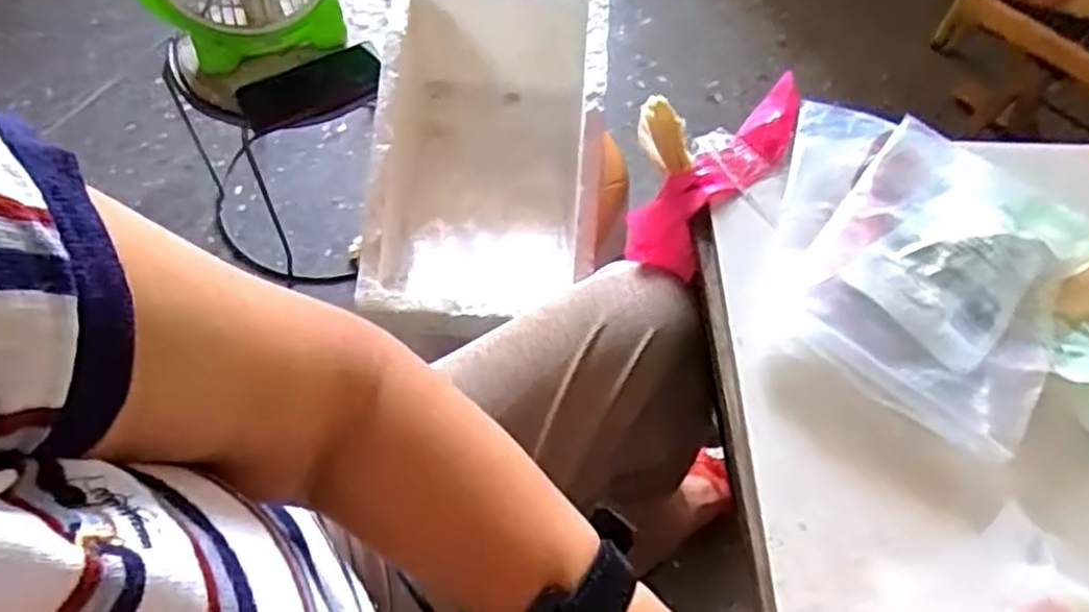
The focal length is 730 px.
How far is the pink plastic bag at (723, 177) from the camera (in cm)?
51.2
